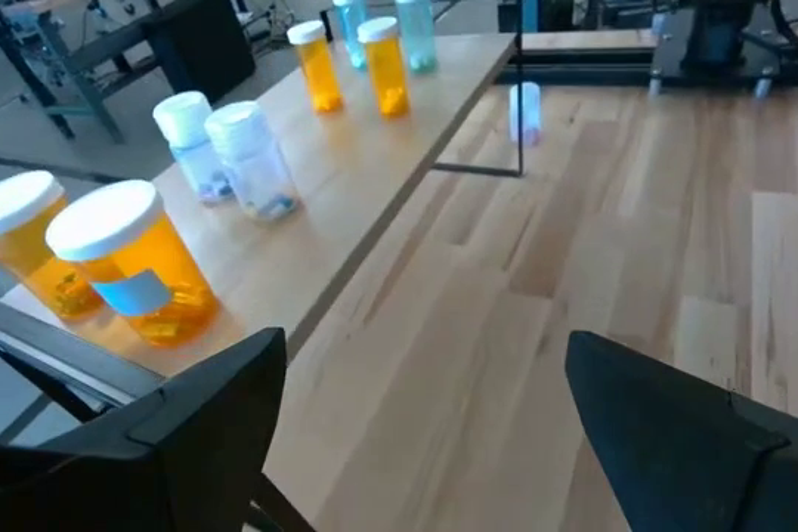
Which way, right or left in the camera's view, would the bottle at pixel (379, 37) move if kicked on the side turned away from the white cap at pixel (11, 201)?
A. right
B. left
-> B
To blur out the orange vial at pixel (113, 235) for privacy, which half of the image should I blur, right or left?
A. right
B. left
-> B
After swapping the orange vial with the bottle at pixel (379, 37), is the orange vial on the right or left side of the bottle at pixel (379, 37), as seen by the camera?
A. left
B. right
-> B
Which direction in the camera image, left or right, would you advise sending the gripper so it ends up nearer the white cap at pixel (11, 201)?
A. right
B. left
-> B
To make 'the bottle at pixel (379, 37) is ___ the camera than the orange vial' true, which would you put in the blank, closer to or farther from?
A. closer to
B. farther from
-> B
